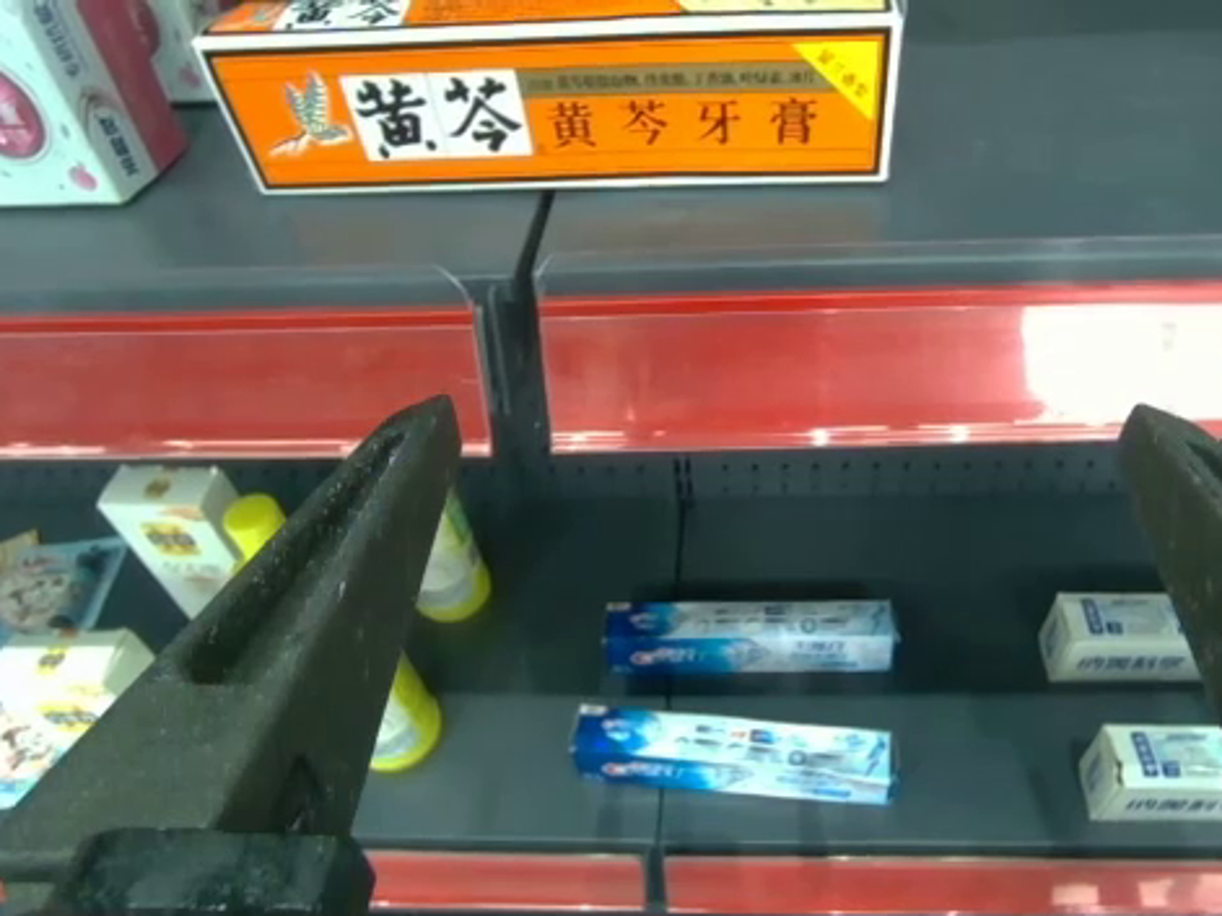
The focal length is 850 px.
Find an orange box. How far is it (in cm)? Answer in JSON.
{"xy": [553, 99], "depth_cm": 23.2}
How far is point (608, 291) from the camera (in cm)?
21.6
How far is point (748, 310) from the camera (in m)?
0.215
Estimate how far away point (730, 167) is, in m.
0.243
